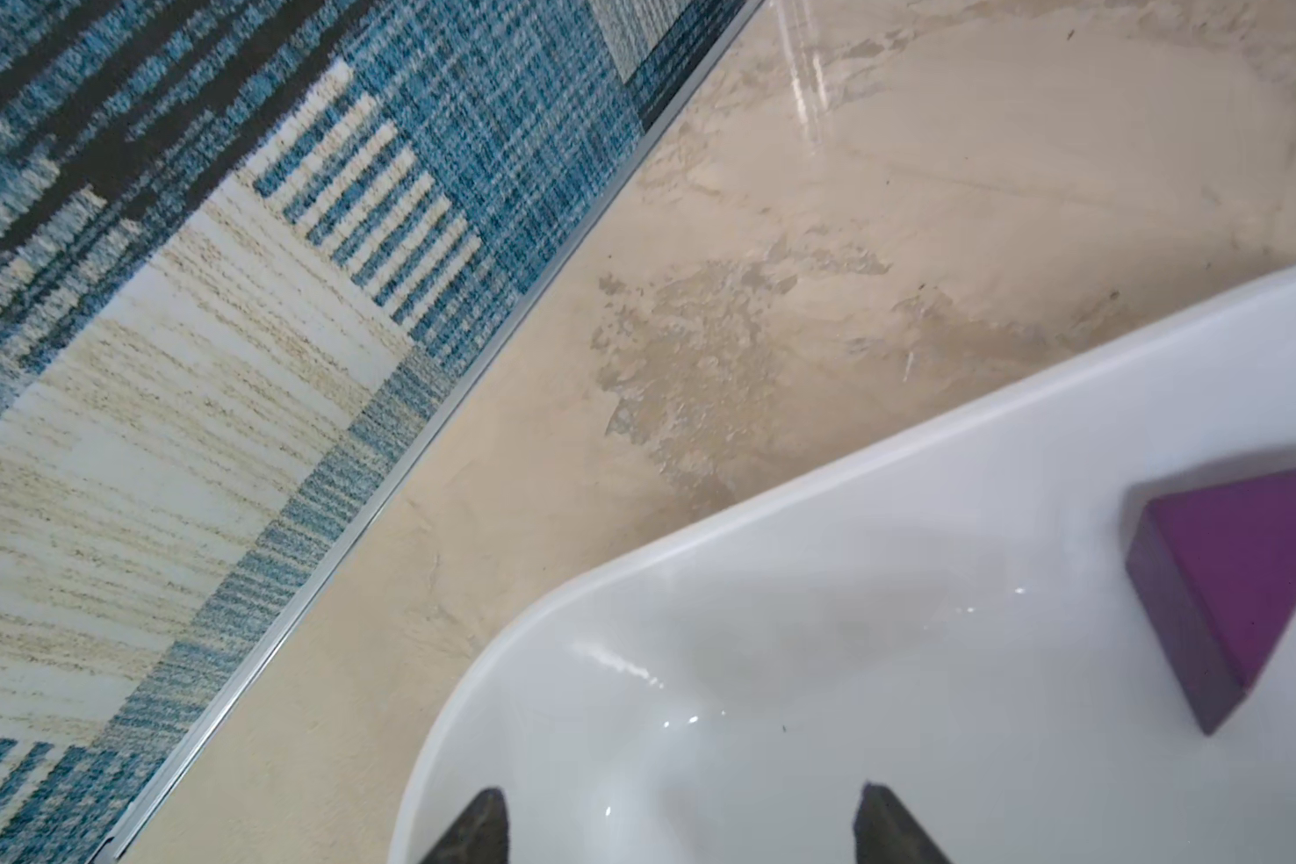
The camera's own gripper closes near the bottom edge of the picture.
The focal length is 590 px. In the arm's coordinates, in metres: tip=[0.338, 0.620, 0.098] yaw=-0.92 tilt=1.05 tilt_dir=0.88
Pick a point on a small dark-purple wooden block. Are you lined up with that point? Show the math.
Small dark-purple wooden block: at (1231, 547)
Spot straight below the gripper: (795, 854)
Gap right in the picture ≈ 0.104 m
Gap up in the picture ≈ 0.050 m
Picture right, in the arm's axes = (cos(yaw), sin(yaw)) = (cos(-0.92), sin(-0.92)) = (0.606, -0.796)
Picture up, in the arm's axes = (-sin(yaw), cos(yaw)) = (0.796, 0.606)
Move = gap right · picture right + gap up · picture up = 0.104 · (0.606, -0.796) + 0.050 · (0.796, 0.606) = (0.103, -0.052) m
Target = tip + move = (0.338, 0.620) + (0.103, -0.052) = (0.441, 0.568) m
Length of the move = √(0.103² + (-0.052)²) = 0.115 m
Lined up (within 0.02 m)? 0.115 ≥ 0.02, so no
